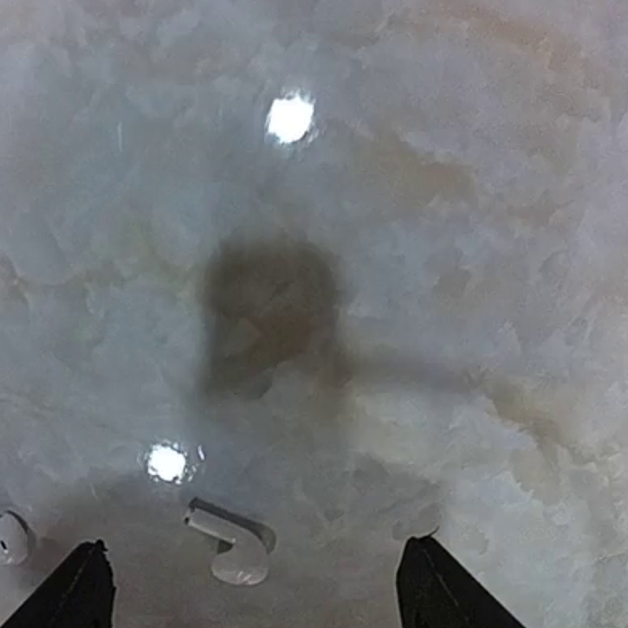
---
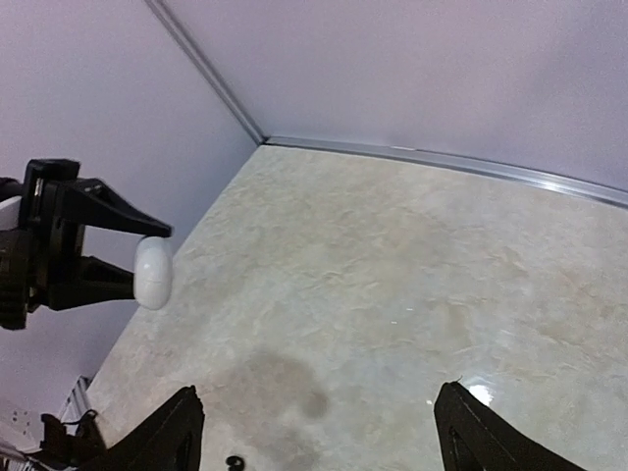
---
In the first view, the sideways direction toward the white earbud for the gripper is left.
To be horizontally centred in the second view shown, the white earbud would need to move right.
